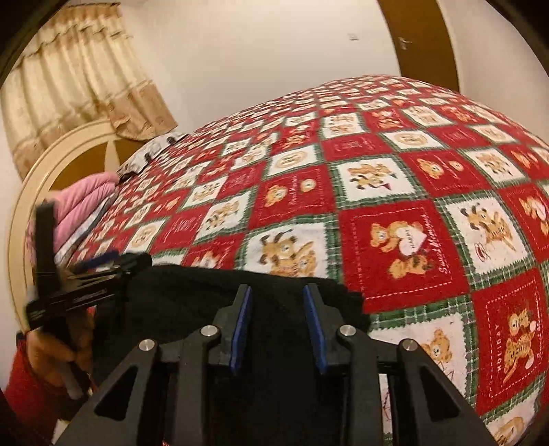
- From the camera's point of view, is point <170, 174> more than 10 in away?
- yes
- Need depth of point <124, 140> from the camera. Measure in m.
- 1.145 m, roughly.
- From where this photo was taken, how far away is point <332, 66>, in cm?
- Roughly 159.7 cm.
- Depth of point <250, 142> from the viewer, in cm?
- About 50.3 cm.
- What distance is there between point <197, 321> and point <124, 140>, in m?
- I get 1.662 m.
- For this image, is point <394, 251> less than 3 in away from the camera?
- no
